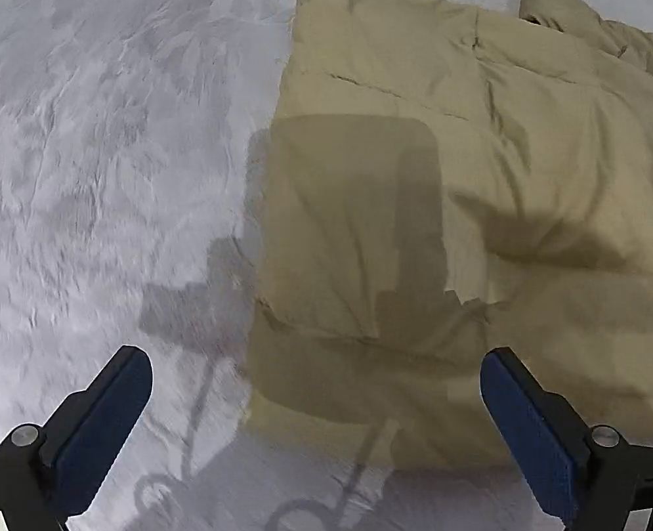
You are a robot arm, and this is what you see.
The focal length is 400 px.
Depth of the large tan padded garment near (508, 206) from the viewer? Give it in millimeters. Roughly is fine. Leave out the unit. 197
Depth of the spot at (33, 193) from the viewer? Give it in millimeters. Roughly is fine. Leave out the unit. 223
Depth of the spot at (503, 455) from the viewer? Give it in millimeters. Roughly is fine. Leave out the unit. 191
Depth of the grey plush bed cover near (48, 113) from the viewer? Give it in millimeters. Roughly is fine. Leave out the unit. 241
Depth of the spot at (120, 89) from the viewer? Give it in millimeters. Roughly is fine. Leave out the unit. 251
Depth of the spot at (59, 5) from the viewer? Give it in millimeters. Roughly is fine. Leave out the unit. 264
